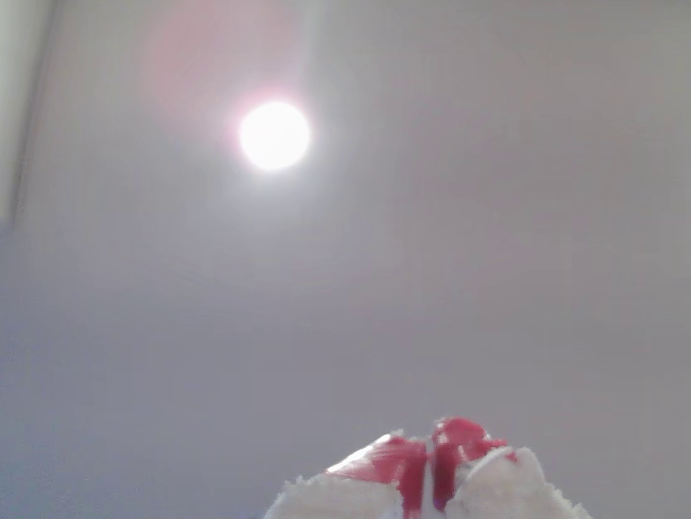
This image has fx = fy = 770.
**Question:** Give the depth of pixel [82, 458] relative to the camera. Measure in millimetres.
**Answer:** Somewhere near 880 millimetres.

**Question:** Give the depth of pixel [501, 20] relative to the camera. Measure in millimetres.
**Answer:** It's roughly 926 millimetres from the lens.

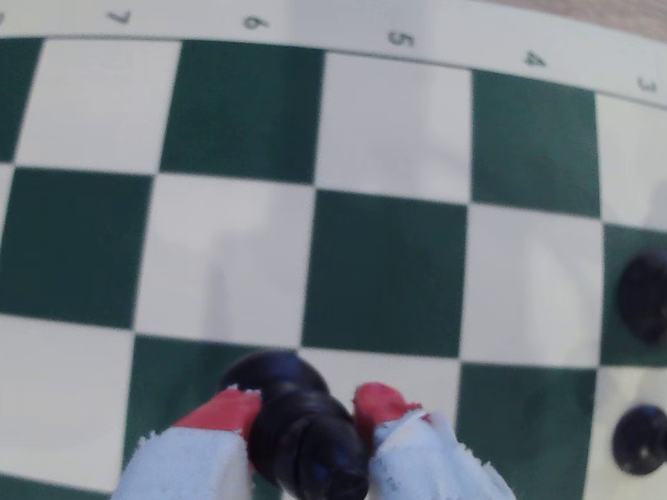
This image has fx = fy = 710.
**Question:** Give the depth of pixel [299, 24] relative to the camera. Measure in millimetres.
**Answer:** Somewhere near 175 millimetres.

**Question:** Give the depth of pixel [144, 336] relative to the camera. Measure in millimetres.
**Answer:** It's roughly 154 millimetres from the lens.

